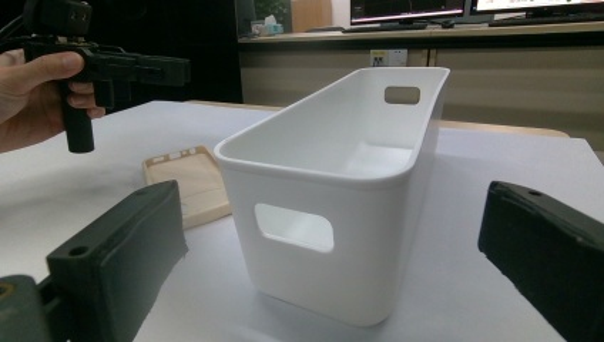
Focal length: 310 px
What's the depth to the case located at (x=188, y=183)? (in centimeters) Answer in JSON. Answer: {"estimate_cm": 34.1}
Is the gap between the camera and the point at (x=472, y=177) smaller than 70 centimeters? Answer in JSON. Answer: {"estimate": true}
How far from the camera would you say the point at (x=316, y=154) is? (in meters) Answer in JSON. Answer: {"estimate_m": 0.274}
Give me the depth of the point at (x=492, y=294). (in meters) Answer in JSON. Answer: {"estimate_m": 0.188}
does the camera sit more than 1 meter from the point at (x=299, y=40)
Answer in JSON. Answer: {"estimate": true}
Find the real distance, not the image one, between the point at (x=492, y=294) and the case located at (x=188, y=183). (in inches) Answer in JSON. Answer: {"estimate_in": 11.5}
